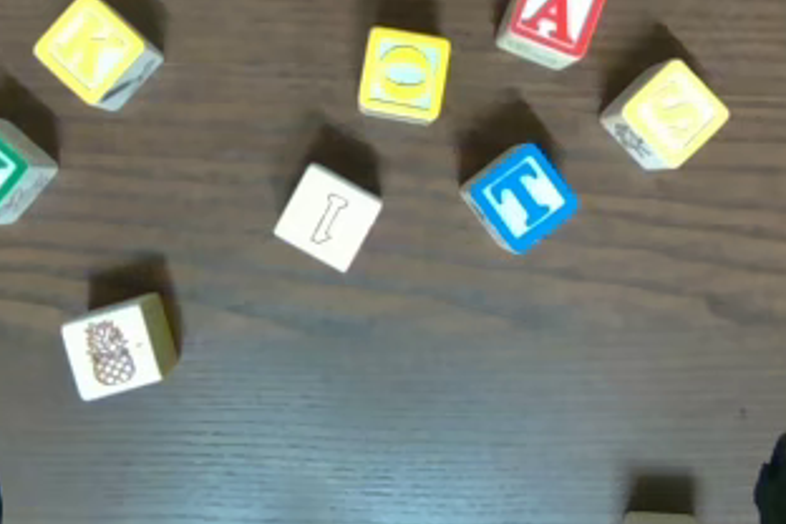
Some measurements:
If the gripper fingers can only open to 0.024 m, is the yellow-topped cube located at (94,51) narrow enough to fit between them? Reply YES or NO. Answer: NO
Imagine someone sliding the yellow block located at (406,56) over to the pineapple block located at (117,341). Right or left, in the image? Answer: left
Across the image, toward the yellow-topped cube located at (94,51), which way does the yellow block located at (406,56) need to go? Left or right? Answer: left
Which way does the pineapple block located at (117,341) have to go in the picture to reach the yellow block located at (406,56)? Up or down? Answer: up
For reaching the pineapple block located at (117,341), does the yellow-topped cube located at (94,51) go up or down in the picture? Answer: down
